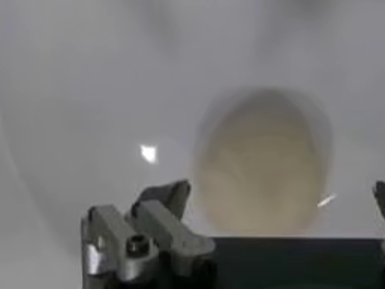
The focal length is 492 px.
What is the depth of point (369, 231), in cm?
32.7
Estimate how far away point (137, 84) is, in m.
0.310
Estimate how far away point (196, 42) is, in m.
0.312
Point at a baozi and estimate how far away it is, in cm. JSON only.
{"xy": [258, 160], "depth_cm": 30.6}
